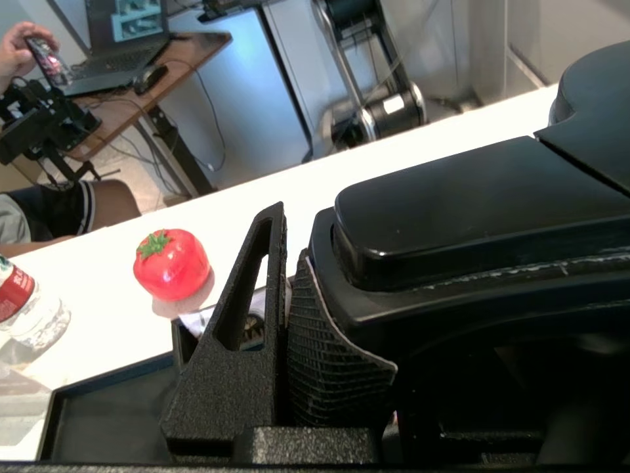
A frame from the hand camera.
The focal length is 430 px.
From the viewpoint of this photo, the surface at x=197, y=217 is 54.7 cm away.
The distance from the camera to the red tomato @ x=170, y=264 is 42.3 cm.
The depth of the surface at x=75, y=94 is 113.8 cm.
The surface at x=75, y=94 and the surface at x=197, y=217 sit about 86.3 cm from each other.
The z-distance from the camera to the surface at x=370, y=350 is 6.6 cm.
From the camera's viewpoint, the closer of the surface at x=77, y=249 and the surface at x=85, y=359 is the surface at x=85, y=359.
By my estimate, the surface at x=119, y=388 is 40.3 cm from the camera.
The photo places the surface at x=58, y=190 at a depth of 113.4 cm.
